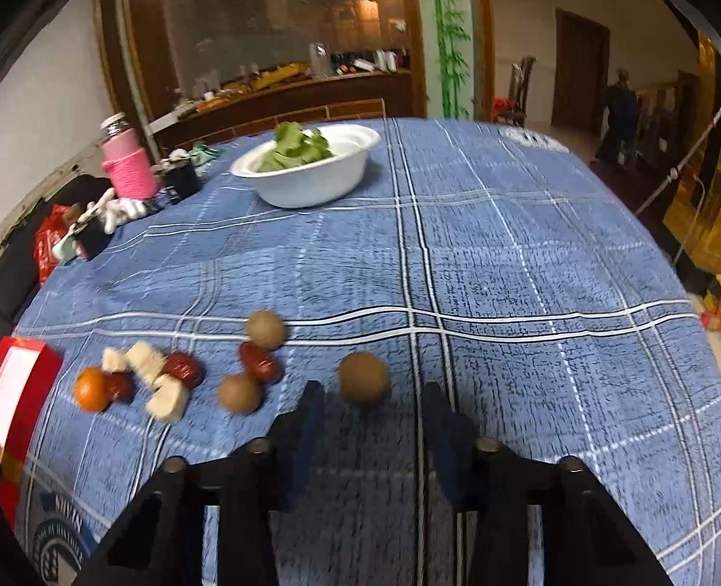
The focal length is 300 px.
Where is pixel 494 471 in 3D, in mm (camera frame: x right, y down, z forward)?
(33, 44, 58)

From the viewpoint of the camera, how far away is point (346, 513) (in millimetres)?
98

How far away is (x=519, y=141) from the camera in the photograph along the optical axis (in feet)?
1.205

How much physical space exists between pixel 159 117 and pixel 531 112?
4436mm

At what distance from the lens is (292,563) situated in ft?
0.267

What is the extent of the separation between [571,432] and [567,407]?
14mm

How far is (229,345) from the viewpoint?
6.59 inches

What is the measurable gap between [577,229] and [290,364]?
252 millimetres

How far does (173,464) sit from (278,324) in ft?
0.338

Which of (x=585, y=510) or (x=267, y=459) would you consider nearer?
(x=585, y=510)

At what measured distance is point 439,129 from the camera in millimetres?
406

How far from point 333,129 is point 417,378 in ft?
0.931

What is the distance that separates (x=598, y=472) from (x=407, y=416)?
0.100 metres

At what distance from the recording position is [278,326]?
15.9 centimetres

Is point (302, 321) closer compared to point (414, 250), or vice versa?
point (302, 321)

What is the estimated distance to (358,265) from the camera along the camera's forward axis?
196 millimetres

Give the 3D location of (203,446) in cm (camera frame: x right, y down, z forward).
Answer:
(-8.2, 7.7, 12.2)

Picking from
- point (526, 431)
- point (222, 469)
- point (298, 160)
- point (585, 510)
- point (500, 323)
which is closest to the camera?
point (585, 510)

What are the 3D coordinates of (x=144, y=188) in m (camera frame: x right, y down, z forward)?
(-0.387, -0.194, 0.405)

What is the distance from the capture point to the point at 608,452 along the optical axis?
0.088 m

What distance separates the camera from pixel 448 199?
258mm

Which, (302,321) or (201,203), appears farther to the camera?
(201,203)

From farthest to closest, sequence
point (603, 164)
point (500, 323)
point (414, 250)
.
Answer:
point (603, 164) > point (414, 250) > point (500, 323)
